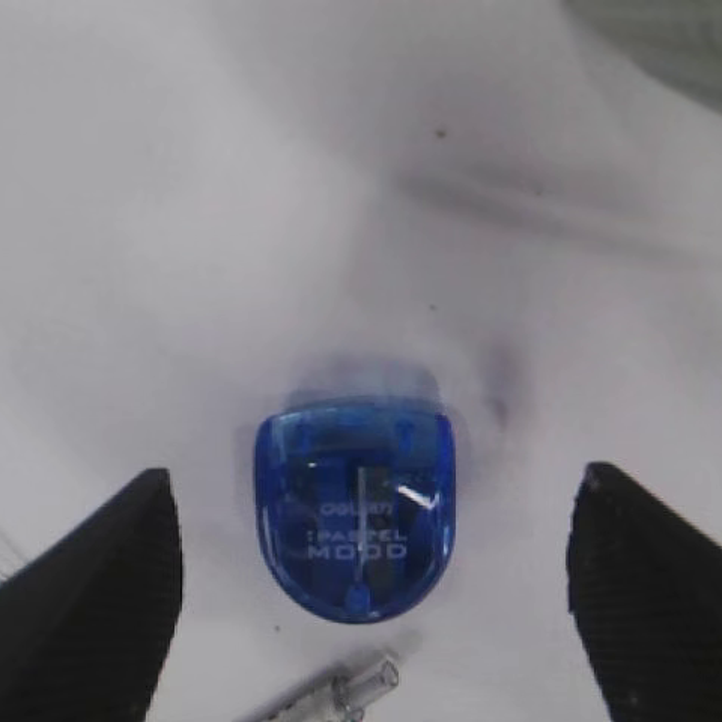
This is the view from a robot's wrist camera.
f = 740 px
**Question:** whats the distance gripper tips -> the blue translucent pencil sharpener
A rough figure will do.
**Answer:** Around 1 cm

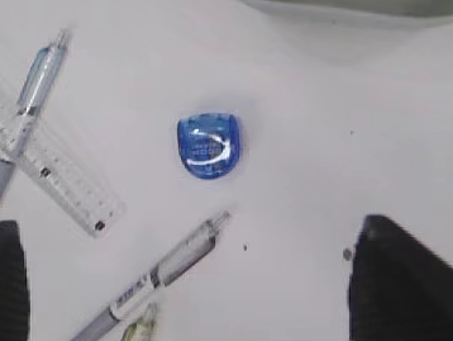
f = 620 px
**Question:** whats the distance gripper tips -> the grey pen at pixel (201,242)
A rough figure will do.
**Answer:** Around 26 cm

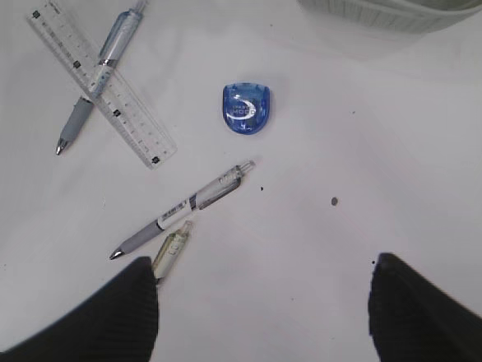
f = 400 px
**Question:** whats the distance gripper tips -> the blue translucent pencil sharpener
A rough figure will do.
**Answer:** Around 21 cm

